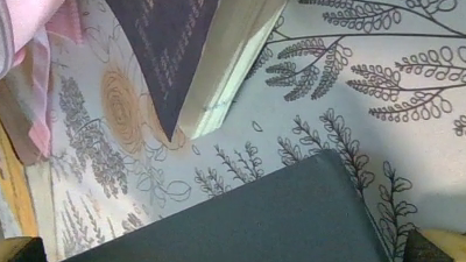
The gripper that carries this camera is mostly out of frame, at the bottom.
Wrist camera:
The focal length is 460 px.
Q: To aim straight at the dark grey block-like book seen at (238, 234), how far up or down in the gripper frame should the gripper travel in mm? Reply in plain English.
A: Measured in the wrist cam image, the dark grey block-like book seen at (238, 234)'s vertical distance from the end effector's aim line is 2mm up.
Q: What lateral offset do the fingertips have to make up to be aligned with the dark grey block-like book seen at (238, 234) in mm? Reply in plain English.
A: Centering the tool tip on the dark grey block-like book seen at (238, 234) calls for a sideways translation of 3mm to the right.
